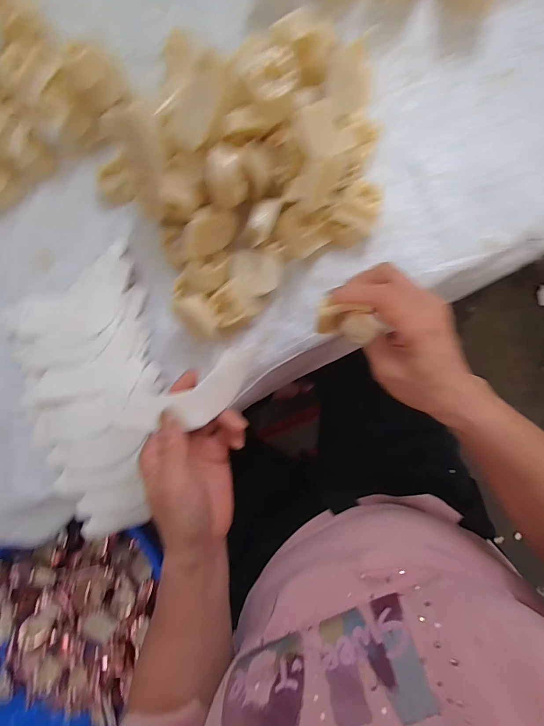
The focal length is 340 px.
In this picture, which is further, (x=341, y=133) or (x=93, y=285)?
(x=93, y=285)

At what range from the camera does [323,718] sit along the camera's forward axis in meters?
0.190

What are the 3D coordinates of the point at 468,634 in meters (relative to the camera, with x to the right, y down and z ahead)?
(0.113, 0.155, 0.197)

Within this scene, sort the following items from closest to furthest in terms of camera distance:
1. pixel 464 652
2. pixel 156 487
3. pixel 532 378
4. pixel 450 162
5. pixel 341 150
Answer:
pixel 464 652
pixel 156 487
pixel 341 150
pixel 450 162
pixel 532 378

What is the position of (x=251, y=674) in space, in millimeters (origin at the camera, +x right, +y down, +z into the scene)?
(-14, 207, 228)

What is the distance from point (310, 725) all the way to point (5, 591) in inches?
18.41

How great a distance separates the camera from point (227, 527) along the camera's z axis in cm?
28.0

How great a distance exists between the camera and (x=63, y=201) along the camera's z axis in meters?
0.348

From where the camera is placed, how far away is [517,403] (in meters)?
0.965

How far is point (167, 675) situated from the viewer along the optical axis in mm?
275

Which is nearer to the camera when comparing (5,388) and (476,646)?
(476,646)

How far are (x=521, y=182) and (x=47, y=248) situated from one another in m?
0.448

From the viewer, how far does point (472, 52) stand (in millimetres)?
319

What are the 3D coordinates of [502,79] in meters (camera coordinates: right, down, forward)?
(0.212, -0.260, 0.315)

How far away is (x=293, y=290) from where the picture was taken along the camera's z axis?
1.048 ft

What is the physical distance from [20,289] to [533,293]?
3.805ft

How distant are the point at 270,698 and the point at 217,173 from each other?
1.138 feet

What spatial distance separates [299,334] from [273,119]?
17.2 cm

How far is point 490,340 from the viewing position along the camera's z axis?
98.0cm

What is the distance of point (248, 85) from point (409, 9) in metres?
0.214

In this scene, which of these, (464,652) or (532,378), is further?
(532,378)

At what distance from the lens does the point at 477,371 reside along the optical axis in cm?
98.8

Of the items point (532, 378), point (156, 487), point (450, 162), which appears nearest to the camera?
point (156, 487)
